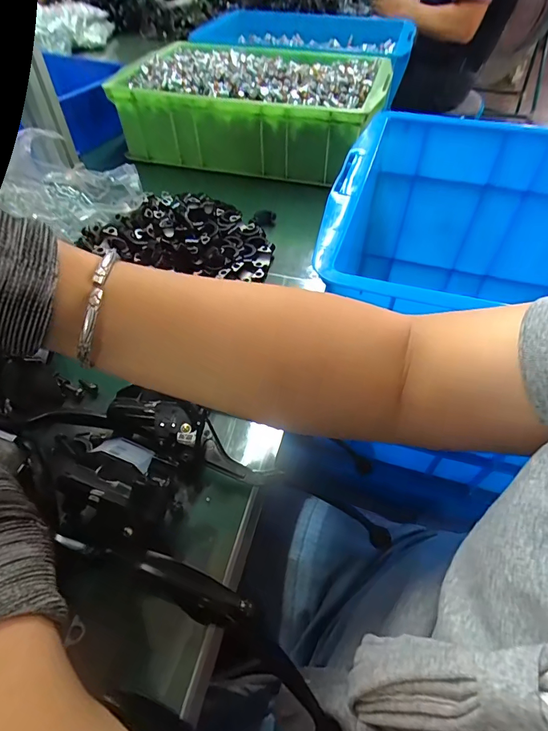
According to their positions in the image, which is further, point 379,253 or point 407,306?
point 379,253

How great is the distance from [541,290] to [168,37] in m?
1.090

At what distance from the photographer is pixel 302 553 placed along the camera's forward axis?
0.435 meters

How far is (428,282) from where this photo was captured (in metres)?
0.689

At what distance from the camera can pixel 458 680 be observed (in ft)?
0.481

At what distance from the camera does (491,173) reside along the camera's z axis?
53.1cm

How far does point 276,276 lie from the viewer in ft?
1.613

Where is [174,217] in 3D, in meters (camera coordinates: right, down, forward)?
(-0.126, -0.188, 0.514)

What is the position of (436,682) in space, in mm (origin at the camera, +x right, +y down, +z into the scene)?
(62, 120, 154)

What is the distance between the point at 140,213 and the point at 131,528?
1.304ft

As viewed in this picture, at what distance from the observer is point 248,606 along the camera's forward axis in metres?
0.251

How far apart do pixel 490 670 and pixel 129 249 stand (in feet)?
1.609

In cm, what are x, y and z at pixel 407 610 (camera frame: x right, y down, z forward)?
(9.1, 16.8, 27.6)

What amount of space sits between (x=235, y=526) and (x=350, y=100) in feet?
1.783

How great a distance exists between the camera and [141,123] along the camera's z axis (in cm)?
61.6

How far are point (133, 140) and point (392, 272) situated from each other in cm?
47.0

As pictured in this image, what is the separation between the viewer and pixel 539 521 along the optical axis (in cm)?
17.4

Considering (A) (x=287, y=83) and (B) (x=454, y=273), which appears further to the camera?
(B) (x=454, y=273)

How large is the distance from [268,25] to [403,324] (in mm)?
831

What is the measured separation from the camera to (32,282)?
0.182 meters

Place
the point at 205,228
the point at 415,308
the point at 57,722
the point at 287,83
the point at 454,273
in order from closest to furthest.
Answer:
1. the point at 57,722
2. the point at 415,308
3. the point at 205,228
4. the point at 287,83
5. the point at 454,273

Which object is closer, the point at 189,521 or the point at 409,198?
the point at 189,521

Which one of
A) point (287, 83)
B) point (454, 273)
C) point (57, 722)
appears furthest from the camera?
point (454, 273)
